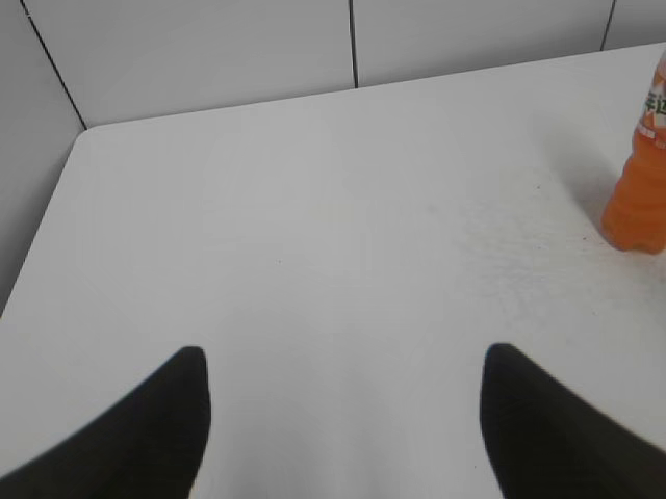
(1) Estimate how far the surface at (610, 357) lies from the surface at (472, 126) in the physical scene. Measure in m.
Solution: ~0.342 m
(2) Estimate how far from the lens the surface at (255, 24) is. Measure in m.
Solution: ~0.669 m
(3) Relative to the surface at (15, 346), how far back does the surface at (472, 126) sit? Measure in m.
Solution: ~0.187 m
